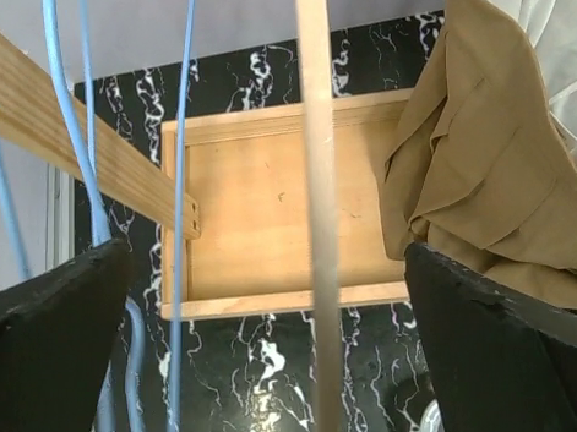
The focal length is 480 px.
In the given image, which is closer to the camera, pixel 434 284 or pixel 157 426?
pixel 434 284

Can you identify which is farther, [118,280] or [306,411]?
[306,411]

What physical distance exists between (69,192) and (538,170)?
0.556 m

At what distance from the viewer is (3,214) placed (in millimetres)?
548

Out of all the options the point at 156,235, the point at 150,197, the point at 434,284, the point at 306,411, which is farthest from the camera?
the point at 156,235

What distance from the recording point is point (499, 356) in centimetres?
8.5

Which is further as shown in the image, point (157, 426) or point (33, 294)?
point (157, 426)

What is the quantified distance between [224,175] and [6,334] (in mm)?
529

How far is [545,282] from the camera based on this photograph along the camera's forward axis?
396 millimetres

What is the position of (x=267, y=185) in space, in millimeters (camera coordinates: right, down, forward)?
(-26, -38, 591)

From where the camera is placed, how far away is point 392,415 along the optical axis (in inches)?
20.32

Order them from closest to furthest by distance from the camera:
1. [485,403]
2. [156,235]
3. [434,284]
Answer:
[485,403]
[434,284]
[156,235]

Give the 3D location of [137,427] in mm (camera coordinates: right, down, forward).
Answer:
(-167, 234, 532)

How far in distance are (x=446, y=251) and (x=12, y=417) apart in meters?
0.459

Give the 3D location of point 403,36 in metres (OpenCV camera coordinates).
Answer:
(0.154, -0.242, 0.631)

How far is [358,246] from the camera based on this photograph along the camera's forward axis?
1.837ft

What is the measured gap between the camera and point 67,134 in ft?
0.961

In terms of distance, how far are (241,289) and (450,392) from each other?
468 millimetres

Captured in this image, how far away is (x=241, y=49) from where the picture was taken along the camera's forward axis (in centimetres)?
65.4

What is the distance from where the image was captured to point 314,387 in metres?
0.531

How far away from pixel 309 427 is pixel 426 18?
53.1 cm

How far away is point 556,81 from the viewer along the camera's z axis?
1.257ft

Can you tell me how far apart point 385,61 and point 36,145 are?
47.9 centimetres
